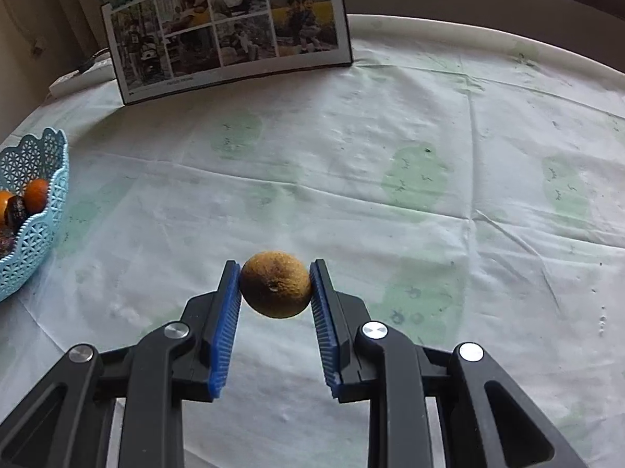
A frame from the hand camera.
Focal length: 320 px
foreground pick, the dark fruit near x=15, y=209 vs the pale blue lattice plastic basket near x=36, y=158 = dark fruit
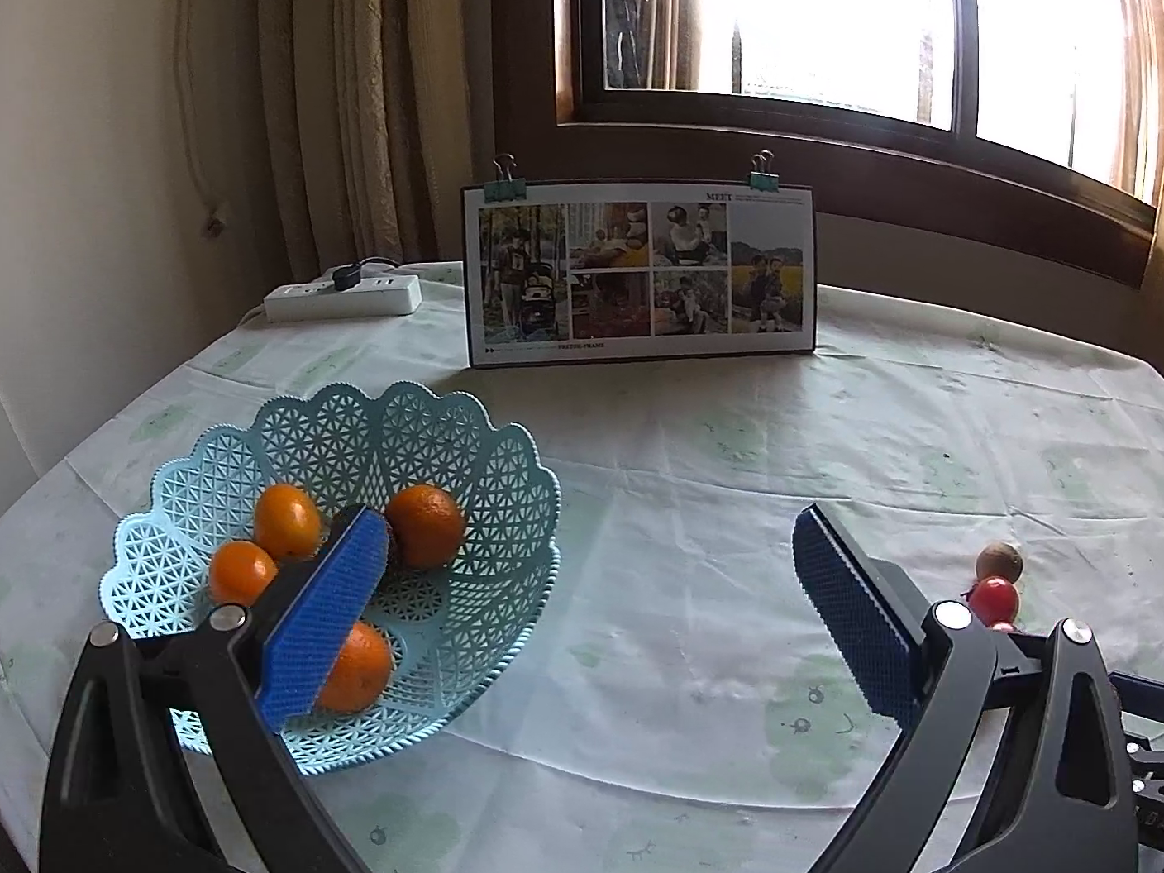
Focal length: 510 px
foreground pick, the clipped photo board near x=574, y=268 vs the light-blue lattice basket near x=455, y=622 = light-blue lattice basket
